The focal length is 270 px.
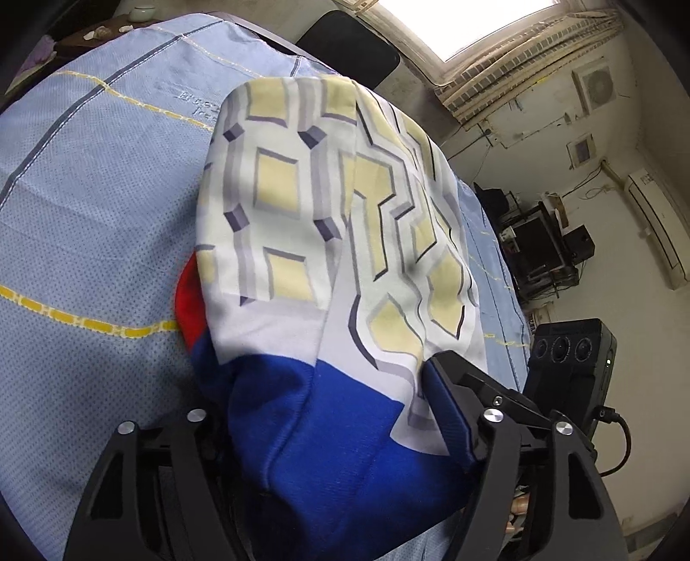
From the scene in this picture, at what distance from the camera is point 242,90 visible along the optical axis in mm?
82

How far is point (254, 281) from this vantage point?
0.076m

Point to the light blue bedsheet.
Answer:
(95, 207)

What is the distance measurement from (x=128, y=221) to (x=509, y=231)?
153.1cm

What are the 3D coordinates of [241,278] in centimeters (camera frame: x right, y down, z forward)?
(-3.1, -0.4, 7.5)

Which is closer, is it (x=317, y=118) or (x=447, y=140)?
(x=317, y=118)

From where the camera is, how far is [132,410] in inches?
2.63

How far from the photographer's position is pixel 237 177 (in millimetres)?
79

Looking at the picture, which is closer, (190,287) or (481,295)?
(190,287)

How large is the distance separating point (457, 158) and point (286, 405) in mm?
1619

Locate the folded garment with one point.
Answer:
[328,241]

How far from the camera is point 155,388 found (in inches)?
3.01

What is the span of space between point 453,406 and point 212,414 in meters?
0.087

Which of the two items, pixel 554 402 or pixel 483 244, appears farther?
pixel 483 244

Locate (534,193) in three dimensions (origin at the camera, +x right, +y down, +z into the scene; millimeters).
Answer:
(1311, -693, 1411)

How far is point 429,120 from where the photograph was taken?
3.628 ft

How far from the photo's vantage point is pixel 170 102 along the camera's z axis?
12.2 centimetres

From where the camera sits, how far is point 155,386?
0.251 ft

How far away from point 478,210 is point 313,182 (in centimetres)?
70.4
